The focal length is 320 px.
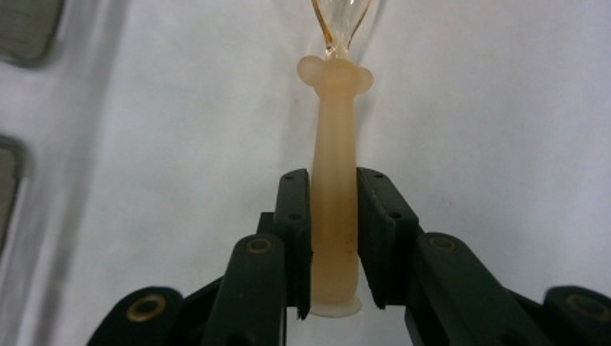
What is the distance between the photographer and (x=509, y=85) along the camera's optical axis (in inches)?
4.69

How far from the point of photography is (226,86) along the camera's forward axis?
0.122 m

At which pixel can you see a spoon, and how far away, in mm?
(335, 144), 85 mm

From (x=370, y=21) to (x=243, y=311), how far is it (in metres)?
0.112

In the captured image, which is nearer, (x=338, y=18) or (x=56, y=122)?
(x=338, y=18)

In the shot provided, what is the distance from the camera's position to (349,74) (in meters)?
0.086

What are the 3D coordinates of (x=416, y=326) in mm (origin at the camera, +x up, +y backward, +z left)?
(-33, -67, -24)

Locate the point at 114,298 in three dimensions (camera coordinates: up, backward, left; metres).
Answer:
(-0.049, -0.121, 0.074)

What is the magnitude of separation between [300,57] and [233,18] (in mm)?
30

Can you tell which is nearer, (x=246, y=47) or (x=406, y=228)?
(x=406, y=228)

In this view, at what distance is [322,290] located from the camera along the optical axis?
8.8 cm

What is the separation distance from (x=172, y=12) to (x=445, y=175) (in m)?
0.123

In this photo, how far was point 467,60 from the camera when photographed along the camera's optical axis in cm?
12.0

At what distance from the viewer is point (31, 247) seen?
0.122 meters

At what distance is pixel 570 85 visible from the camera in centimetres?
11.8

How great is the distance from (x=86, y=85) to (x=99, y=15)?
2.8 cm

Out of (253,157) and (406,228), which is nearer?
(406,228)

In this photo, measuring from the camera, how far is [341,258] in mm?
88
